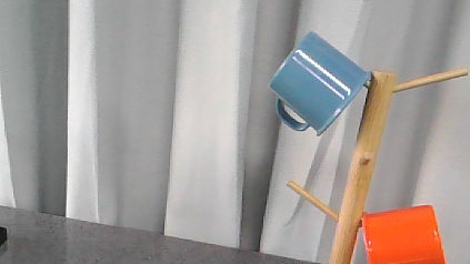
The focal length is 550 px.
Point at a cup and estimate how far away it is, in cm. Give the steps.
Location: (317, 81)
Edges: (283, 63), (342, 110)
Span in the image = √((342 - 283)² + (110 - 63)²) = 75 px
True span ≈ 6.6 cm
Depth = focal length · true span / span in the image = 550 · 6.6 / 75 = 48.4 cm
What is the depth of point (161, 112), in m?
0.711
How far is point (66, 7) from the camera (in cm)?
65.7
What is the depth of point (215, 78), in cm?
65.1
